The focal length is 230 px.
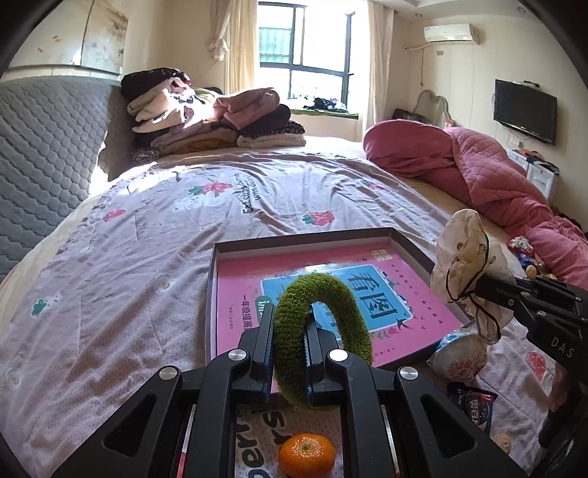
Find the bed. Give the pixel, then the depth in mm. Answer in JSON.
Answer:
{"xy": [147, 235], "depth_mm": 365}

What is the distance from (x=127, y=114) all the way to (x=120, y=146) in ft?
0.79

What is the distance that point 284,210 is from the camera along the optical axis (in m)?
0.47

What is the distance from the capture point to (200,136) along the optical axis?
3.414 feet

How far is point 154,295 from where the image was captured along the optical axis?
25.3cm

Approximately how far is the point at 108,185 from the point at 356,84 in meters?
3.38

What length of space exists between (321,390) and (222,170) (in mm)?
723

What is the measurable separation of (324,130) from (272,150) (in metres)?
1.98

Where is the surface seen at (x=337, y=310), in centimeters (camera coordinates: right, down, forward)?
(2.9, 3.6, 13.3)

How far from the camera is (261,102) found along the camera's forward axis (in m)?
0.99

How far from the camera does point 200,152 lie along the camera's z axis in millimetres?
1020

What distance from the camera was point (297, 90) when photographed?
2.80 metres

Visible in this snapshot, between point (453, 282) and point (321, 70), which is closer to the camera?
point (453, 282)

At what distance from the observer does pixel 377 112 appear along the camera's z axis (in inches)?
93.39

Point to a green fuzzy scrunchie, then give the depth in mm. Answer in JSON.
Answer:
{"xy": [290, 340], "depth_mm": 95}

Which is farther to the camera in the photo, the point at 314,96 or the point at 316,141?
the point at 314,96

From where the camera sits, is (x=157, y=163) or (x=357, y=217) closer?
(x=357, y=217)

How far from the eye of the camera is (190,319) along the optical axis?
236 millimetres

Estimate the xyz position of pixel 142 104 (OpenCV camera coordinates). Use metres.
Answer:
(-0.817, -0.814, 0.856)

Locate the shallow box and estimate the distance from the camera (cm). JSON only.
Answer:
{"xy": [412, 246], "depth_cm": 33.2}
